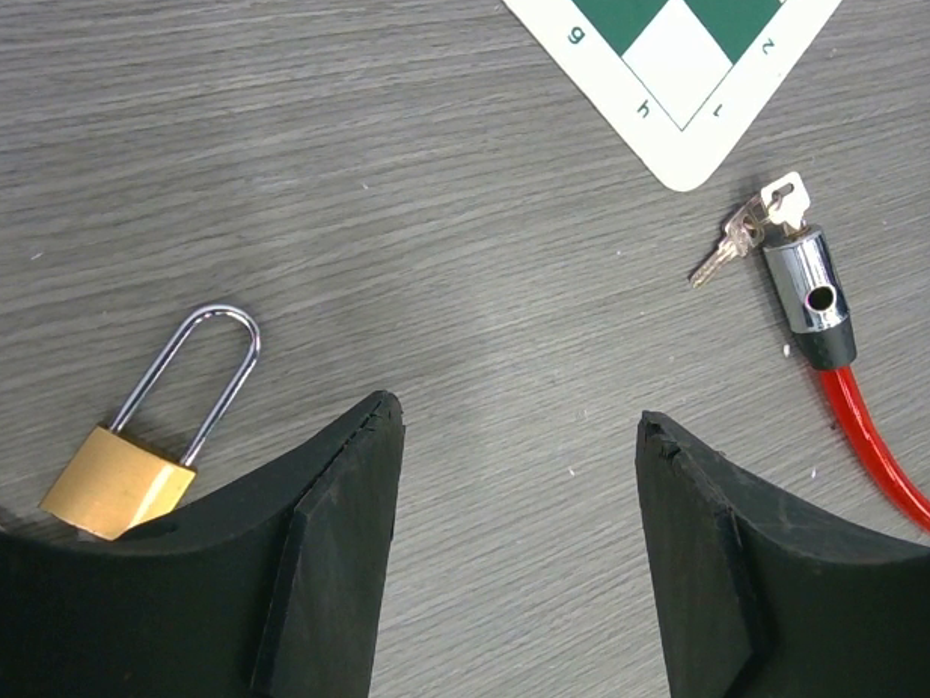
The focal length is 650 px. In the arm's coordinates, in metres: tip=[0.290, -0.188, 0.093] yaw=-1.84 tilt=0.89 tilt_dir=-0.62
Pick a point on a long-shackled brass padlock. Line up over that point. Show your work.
Long-shackled brass padlock: at (137, 468)
Spot straight below the gripper: (429, 381)
Gap right in the picture ~ -0.087 m
Gap up in the picture ~ -0.020 m
Picture right, in the arm's axes = (cos(yaw), sin(yaw)) = (cos(-1.84), sin(-1.84)) = (-0.266, -0.964)
Picture up, in the arm's axes = (-sin(yaw), cos(yaw)) = (0.964, -0.266)
Move = gap right * picture right + gap up * picture up = -0.087 * (-0.266, -0.964) + (-0.020) * (0.964, -0.266) = (0.004, 0.089) m
Goal = tip + move = (0.290, -0.188) + (0.004, 0.089) = (0.294, -0.099) m
Distance to move = sqrt(0.004**2 + 0.089**2) = 0.089 m
Lined up already (within 0.02 m)? 0.089 >= 0.02, so no
